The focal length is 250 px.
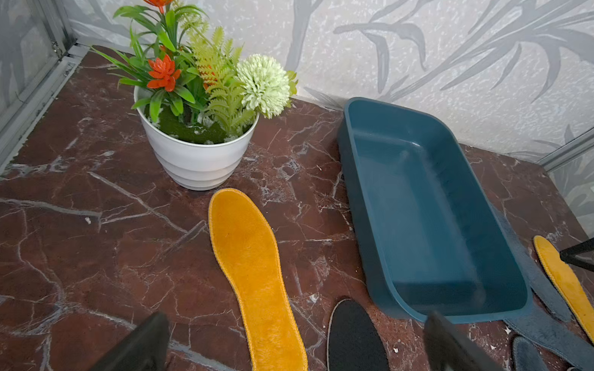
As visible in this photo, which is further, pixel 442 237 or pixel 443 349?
pixel 442 237

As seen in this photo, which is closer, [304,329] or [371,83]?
[304,329]

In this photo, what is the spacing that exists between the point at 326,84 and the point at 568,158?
0.723m

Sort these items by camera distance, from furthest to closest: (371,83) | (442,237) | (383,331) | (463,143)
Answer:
(463,143)
(371,83)
(442,237)
(383,331)

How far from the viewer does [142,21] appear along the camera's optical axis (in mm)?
230

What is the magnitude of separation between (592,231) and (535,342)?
1.560 ft

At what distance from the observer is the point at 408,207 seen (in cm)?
45.5

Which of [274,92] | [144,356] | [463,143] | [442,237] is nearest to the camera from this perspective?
[144,356]

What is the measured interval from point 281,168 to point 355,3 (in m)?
0.287

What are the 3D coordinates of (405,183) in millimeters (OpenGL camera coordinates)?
(206, 4, -484)

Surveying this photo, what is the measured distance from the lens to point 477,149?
0.652m

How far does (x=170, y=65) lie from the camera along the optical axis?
0.228 meters

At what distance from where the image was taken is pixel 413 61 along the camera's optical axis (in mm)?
505

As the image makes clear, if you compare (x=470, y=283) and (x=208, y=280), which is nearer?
(x=208, y=280)

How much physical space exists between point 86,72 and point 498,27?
0.700 meters

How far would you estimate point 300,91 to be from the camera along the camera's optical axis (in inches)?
21.49

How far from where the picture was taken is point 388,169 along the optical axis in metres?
0.488

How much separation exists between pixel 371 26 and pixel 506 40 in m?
0.265

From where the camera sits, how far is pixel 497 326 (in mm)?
401

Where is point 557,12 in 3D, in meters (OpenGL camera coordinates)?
(0.459, 0.287, -0.440)

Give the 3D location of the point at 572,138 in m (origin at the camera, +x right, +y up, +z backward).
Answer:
(0.755, 0.120, -0.688)

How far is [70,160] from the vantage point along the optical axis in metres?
0.316

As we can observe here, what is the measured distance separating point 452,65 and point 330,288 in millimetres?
481
